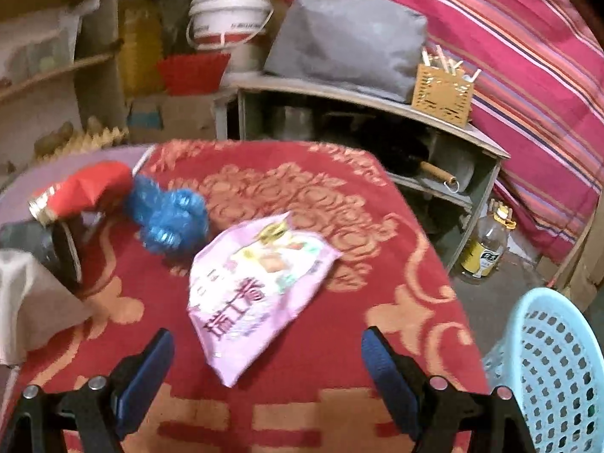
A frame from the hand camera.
- Which would a tape measure from the camera show a smaller reading for, the bottle at [483, 249] or the pink snack packet at [257, 283]?
A) the pink snack packet B) the bottle
- A)
- Compared with the pink snack packet at [257, 283], does the bottle at [483, 249] need the focus ring turned more toward infinity?
A) yes B) no
- A)
- If the image is cropped to the columns between its left edge and the pink snack packet at [257, 283]'s center, is the bottle at [483, 249]'s center inside the crop?
A) no B) yes
- A)
- From the camera's view, which side of the bottle at [483, 249] should you push, left or right, to slide it away from the pink snack packet at [257, 283]?
A) right B) left
- B)
